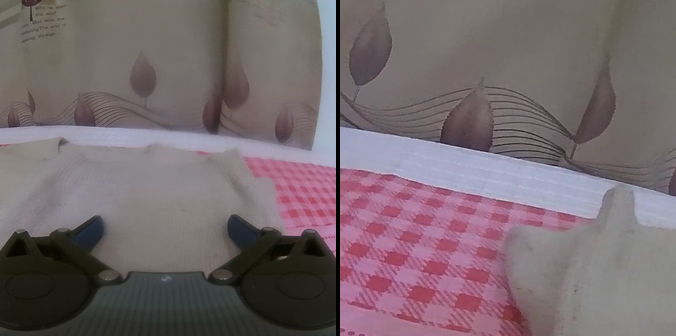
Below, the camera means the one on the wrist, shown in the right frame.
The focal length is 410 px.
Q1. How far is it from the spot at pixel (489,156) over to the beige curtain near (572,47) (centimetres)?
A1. about 14.1 cm

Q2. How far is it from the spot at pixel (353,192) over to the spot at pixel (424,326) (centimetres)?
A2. about 16.2 cm

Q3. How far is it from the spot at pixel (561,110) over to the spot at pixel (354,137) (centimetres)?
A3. about 23.0 cm

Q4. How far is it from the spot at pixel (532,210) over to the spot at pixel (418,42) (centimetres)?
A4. about 23.1 cm

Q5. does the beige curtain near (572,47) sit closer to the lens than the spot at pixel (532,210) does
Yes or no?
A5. no

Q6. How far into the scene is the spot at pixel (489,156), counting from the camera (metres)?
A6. about 0.431 m

